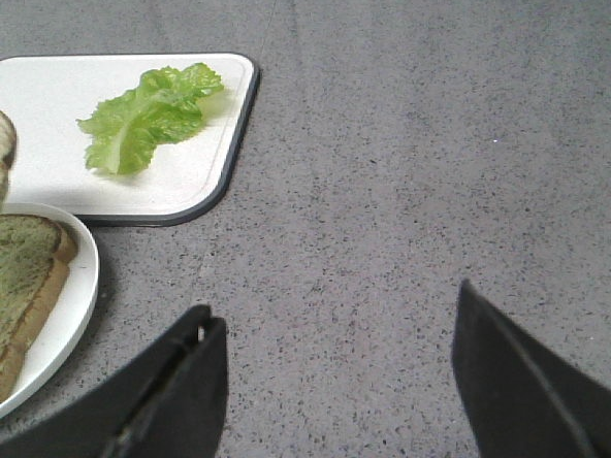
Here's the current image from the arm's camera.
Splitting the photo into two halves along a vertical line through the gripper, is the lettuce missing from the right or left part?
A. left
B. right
B
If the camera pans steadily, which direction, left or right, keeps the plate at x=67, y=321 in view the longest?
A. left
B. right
A
